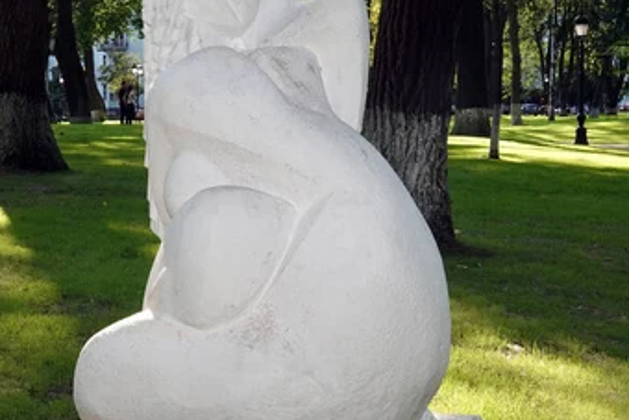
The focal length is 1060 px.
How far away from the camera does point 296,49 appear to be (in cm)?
405

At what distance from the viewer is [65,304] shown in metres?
7.44

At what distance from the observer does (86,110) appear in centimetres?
3246

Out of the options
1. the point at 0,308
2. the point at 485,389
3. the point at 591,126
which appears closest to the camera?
the point at 485,389

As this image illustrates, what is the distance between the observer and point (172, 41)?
13.6 feet

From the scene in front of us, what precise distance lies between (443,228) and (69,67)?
22977 millimetres

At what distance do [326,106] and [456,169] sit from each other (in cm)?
1508

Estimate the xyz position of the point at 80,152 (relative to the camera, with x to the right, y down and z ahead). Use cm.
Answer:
(-432, -106, 1939)

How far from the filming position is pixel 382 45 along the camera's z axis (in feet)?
30.9

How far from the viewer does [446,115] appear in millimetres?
9440

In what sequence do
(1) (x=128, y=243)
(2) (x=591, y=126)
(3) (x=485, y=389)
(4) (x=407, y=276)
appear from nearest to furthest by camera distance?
1. (4) (x=407, y=276)
2. (3) (x=485, y=389)
3. (1) (x=128, y=243)
4. (2) (x=591, y=126)

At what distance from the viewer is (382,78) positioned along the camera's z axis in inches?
373

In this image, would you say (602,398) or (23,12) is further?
(23,12)

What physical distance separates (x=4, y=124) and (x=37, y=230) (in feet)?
14.5

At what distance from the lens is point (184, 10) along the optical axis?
4.12 m

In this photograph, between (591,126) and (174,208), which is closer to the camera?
(174,208)

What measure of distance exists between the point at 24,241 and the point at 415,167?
3621mm

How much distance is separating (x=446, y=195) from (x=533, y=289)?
1.50m

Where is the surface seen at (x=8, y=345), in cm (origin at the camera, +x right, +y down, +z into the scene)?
(-185, 82, 634)

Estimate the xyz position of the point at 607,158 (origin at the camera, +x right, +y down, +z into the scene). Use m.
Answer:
(6.47, -1.15, 24.01)

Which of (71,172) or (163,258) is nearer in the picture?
(163,258)

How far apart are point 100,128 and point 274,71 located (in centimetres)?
2499

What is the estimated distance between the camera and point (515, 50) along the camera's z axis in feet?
126
